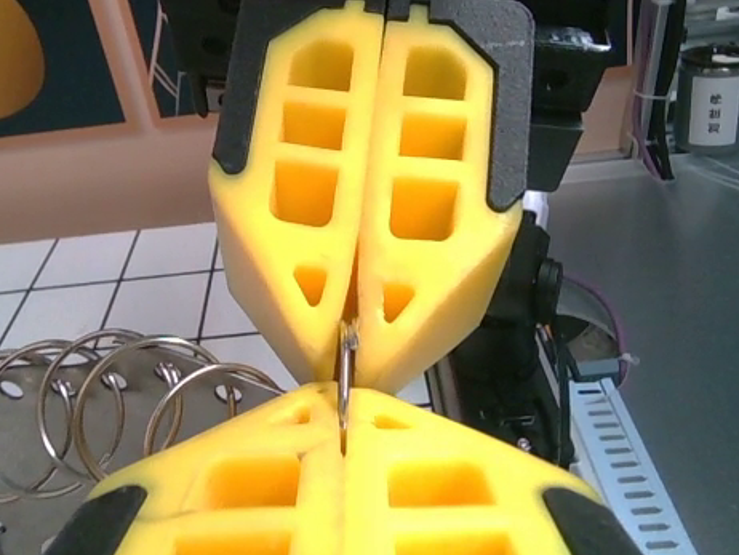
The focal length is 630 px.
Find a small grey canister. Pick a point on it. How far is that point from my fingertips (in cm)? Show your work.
Where the fingertips would meet: at (339, 419), depth ~ 9.4 cm
Small grey canister: at (719, 77), depth ~ 69.1 cm
Forward = object depth - fingertip depth = 69.1 - 9.4 = 59.7 cm
Right of the fingertips ~ 42.8 cm
Down from the fingertips ~ -15.7 cm
Total distance = sqrt(forward**2 + right**2 + down**2) = sqrt(59.7**2 + 42.8**2 + (-15.7)**2) = 75.1 cm
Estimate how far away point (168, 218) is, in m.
0.811
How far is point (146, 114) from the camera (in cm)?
75.0
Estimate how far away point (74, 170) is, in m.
0.782
